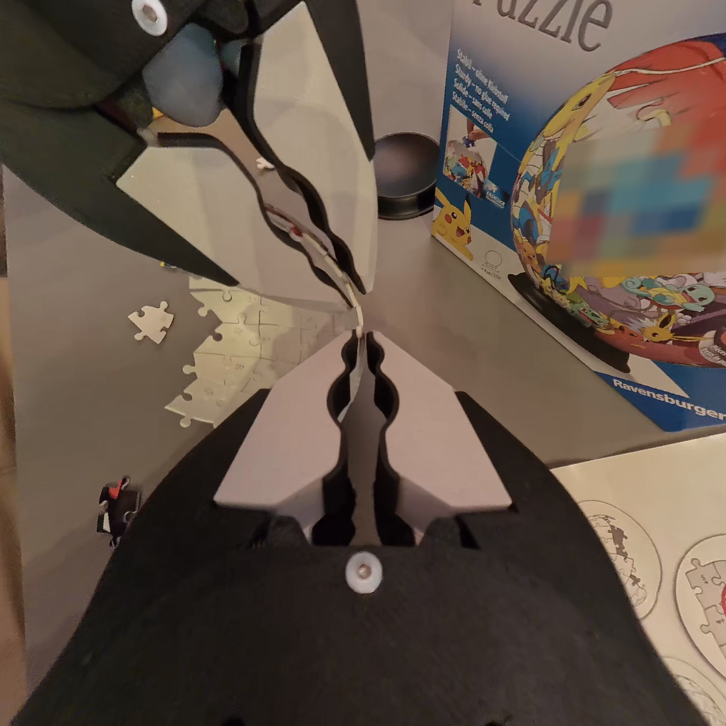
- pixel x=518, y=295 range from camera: 19.3 centimeters.
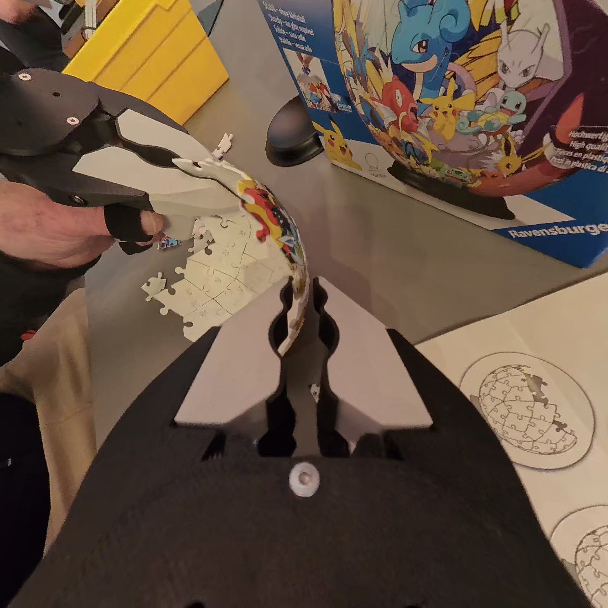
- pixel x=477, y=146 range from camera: 11.5 centimeters.
